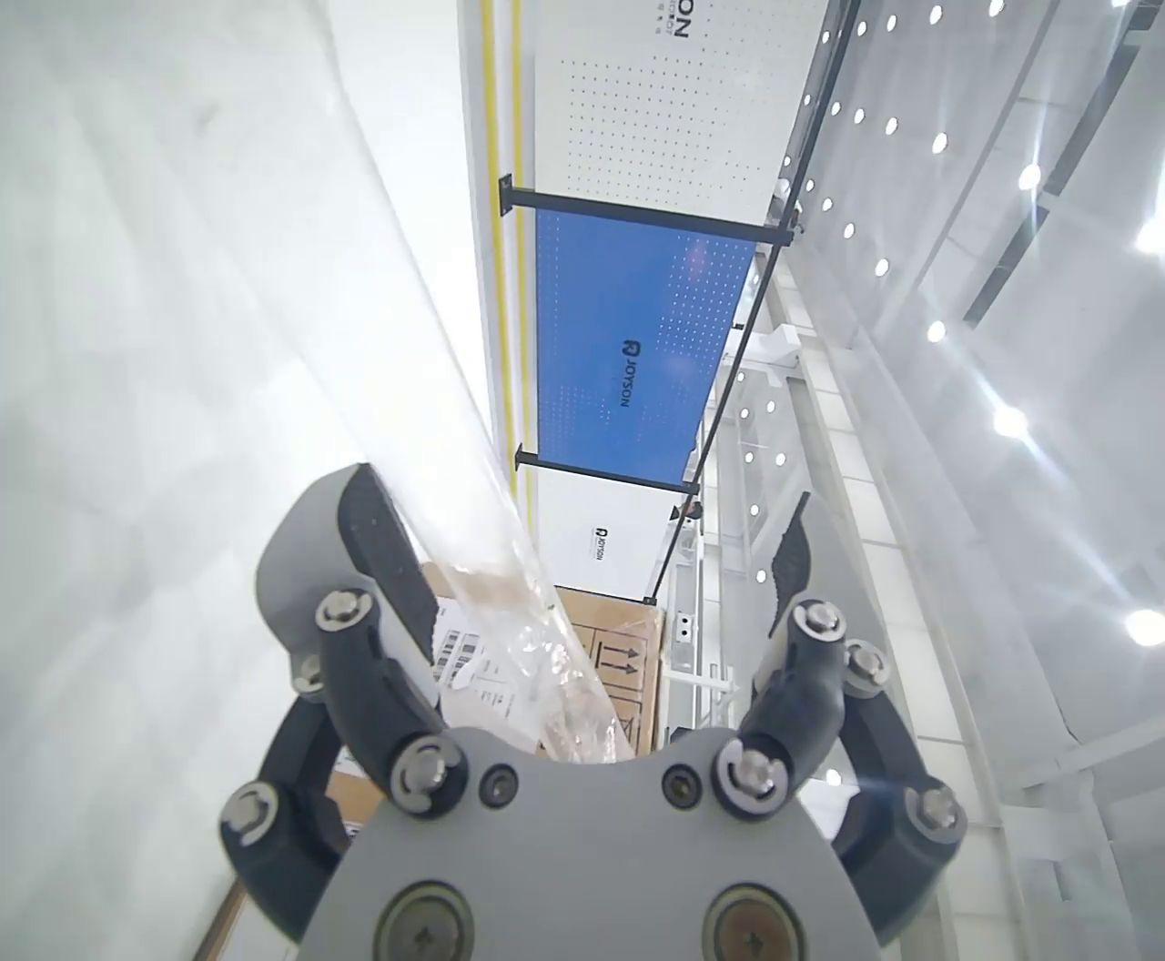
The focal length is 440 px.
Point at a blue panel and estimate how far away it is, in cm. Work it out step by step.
Location: (589, 300)
Opposite edges: (537, 334), (717, 364)
Size in the image = √((717 − 537)² + (364 − 334)²) = 182 px
Real size ≈ 89.2 cm
Depth = focal length × real size / size in the image = 440 × 89.2 / 182 = 215.6 cm
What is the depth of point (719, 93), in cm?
141.9
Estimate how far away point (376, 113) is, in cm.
94.4
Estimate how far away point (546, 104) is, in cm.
153.8
